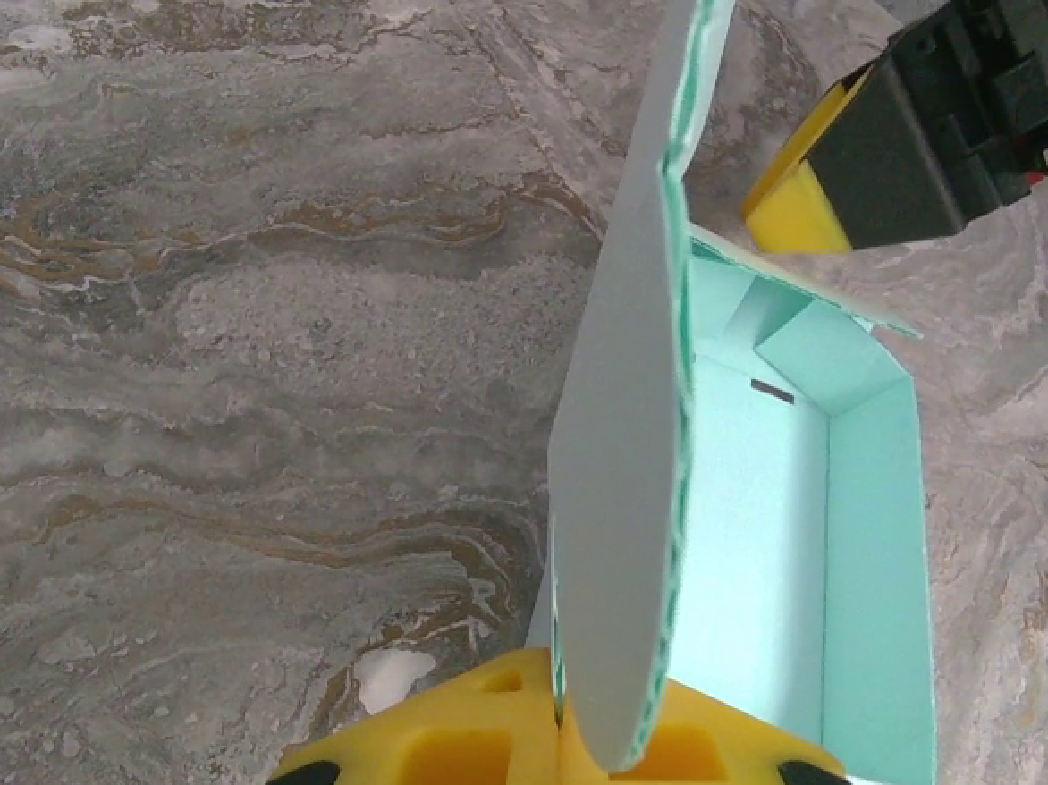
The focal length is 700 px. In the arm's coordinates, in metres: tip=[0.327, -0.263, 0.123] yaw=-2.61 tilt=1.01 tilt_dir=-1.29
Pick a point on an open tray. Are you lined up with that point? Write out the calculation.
Open tray: pixel (805, 537)
Where the gripper would land if lowered straight down: (404, 756)
Offset right in the image ~ 0.131 m
Offset up in the image ~ 0.074 m
Image right, in the arm's axes = (cos(yaw), sin(yaw)) = (cos(-2.61), sin(-2.61)) = (-0.862, -0.507)
Image up, in the arm's axes = (-sin(yaw), cos(yaw)) = (0.507, -0.862)
Move = offset right * image right + offset up * image up = 0.131 * (-0.862, -0.507) + 0.074 * (0.507, -0.862) = (-0.075, -0.130) m
New position = tip + move = (0.327, -0.263) + (-0.075, -0.130) = (0.252, -0.393) m
Length of the move = sqrt((-0.075)**2 + (-0.130)**2) = 0.150 m
Lined up (within 0.02 m)? 0.150 >= 0.02, so no
